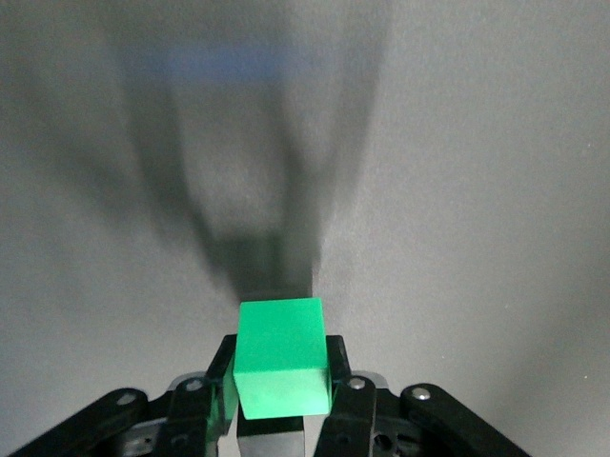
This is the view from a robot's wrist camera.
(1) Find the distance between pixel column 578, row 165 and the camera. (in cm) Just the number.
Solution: 15.6
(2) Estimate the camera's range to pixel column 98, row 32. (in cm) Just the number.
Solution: 11.3
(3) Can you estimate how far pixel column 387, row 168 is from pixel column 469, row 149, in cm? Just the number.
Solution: 3.4
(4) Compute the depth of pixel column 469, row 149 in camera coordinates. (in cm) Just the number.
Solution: 14.7
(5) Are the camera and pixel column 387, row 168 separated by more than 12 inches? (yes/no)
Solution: No
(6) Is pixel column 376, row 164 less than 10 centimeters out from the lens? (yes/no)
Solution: No
